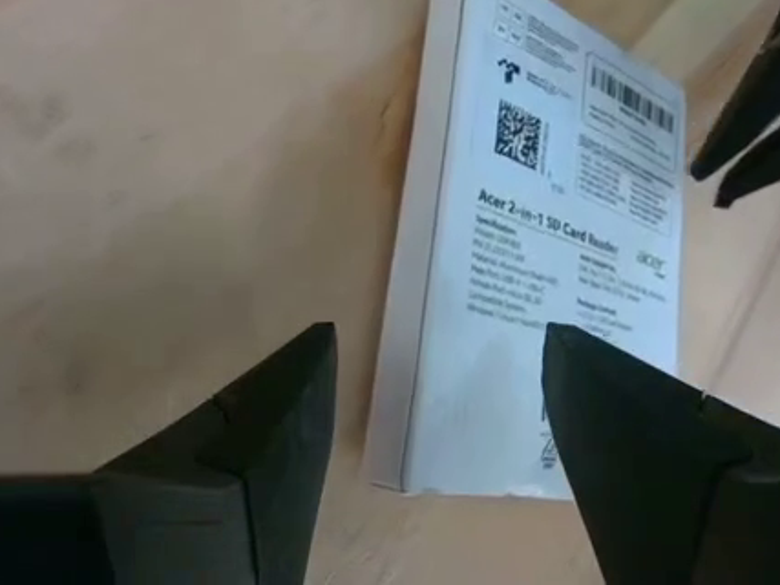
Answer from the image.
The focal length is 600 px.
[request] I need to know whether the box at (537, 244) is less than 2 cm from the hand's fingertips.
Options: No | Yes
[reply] No
